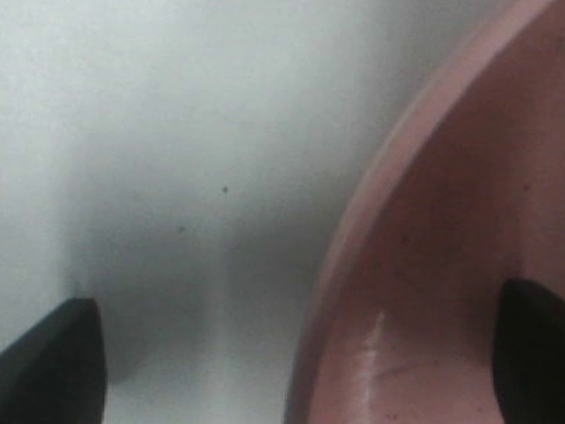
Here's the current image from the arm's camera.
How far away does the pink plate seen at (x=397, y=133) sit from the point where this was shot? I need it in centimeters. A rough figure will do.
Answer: Approximately 11 centimeters.
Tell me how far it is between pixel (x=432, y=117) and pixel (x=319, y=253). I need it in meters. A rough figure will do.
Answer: Approximately 0.03 meters.
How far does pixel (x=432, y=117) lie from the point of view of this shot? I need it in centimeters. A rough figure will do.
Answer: Approximately 11 centimeters.
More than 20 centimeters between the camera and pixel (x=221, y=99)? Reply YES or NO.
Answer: NO.
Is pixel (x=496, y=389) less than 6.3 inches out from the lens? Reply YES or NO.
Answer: YES.
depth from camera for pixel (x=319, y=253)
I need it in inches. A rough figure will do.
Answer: Approximately 4 inches.
